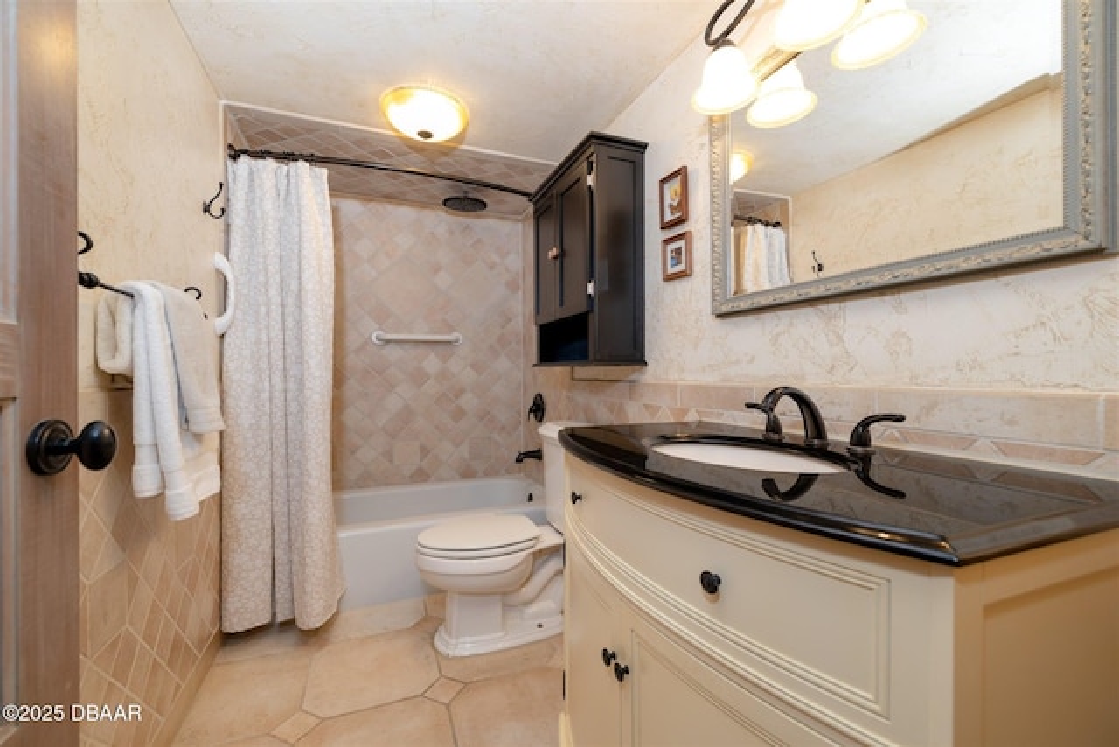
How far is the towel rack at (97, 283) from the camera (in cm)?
84.0
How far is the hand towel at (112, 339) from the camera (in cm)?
95.8
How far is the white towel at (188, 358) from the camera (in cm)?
107.4
